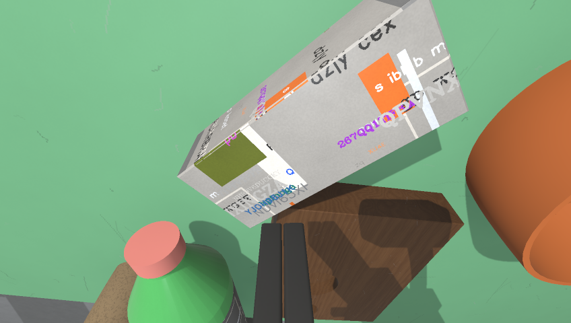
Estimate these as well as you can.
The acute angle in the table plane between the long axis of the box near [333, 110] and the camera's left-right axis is 38 deg.
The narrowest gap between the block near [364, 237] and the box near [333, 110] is 0.6 cm.
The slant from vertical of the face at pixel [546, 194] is 0 deg.
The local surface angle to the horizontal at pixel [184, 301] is 47 deg.
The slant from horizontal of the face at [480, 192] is 84 deg.
